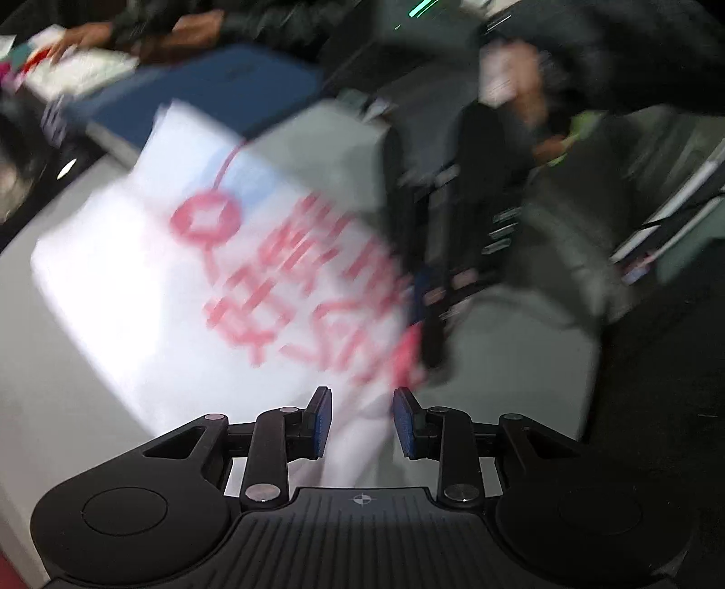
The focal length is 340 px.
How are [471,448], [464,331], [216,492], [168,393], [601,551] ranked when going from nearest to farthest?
[601,551], [216,492], [471,448], [168,393], [464,331]

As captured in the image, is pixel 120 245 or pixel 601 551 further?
pixel 120 245

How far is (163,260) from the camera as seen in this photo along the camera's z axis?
8.55 inches

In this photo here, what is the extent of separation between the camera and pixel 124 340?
18.8 cm

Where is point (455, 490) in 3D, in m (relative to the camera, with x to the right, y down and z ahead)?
(0.020, 0.036, 0.062)

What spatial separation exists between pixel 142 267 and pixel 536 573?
0.266 m

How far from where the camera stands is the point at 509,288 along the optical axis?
288 mm

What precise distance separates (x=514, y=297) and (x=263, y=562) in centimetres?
29.4

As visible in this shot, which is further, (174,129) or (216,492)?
(174,129)

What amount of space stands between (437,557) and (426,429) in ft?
0.203

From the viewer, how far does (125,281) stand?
0.203 meters

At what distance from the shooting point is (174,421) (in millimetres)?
177

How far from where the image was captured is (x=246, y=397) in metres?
0.193

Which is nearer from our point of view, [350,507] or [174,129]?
[350,507]

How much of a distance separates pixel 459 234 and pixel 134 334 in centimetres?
20.8

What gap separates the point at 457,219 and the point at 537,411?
17.5cm

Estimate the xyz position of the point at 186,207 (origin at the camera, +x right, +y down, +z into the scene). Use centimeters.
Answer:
(-13.8, -8.8, 23.7)

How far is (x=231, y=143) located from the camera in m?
0.261

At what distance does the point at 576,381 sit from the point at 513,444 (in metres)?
0.241

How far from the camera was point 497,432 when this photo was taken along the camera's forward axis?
3.66 inches

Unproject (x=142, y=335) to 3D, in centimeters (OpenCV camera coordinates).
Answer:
(-14.4, 1.2, 19.2)

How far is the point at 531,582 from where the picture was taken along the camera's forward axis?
0.035m

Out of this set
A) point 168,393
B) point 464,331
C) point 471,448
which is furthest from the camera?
point 464,331
